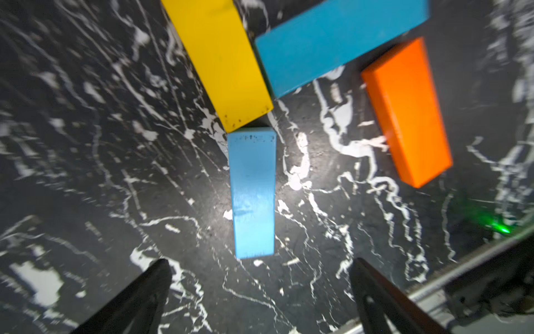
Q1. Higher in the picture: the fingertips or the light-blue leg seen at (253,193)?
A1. The light-blue leg seen at (253,193).

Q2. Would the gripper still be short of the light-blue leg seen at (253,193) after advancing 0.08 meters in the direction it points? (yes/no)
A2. No.

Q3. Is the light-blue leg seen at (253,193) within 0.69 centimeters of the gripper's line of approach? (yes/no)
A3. No.

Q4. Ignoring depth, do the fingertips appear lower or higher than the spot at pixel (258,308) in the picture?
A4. Higher.

